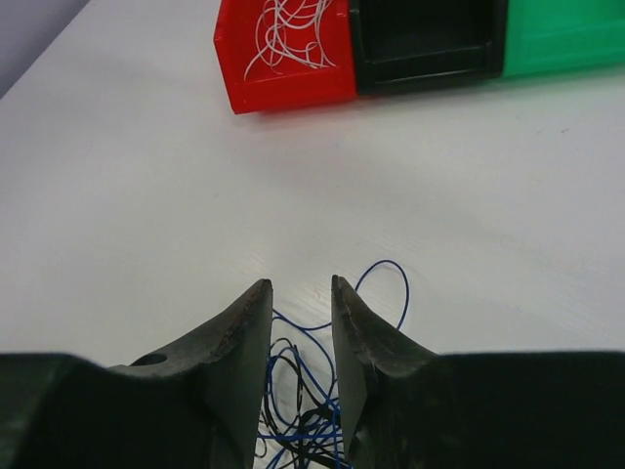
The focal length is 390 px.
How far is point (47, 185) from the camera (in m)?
0.432
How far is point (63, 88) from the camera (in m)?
0.492
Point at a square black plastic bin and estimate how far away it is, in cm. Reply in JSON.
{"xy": [413, 44], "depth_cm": 37.9}
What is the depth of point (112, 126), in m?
0.443
